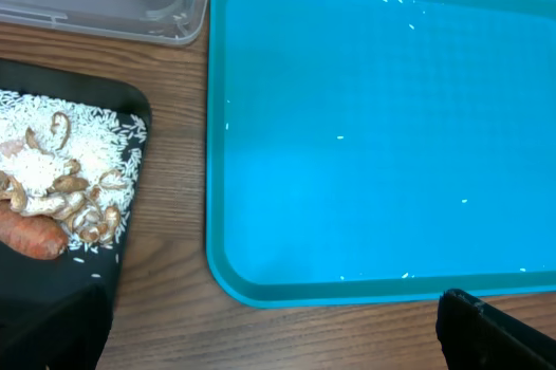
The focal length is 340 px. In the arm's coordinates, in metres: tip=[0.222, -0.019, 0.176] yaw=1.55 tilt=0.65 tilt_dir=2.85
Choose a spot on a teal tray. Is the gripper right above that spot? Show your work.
Teal tray: at (409, 147)
Going straight down, the gripper lands at: (227, 261)
Gap right in the picture ≈ 0.165 m
Gap up in the picture ≈ 0.102 m
Picture right, in the arm's axes = (cos(yaw), sin(yaw)) = (cos(1.55), sin(1.55)) = (0.021, 1.000)
Picture up, in the arm's axes = (-sin(yaw), cos(yaw)) = (-1.000, 0.021)
Move = gap right · picture right + gap up · picture up = 0.165 · (0.021, 1.000) + 0.102 · (-1.000, 0.021) = (-0.099, 0.167) m
New position = tip + move = (0.222, -0.019) + (-0.099, 0.167) = (0.123, 0.148) m
Distance to move = √((-0.099)² + 0.167²) = 0.194 m
Lined up (within 0.02 m)? 0.194 ≥ 0.02, so no
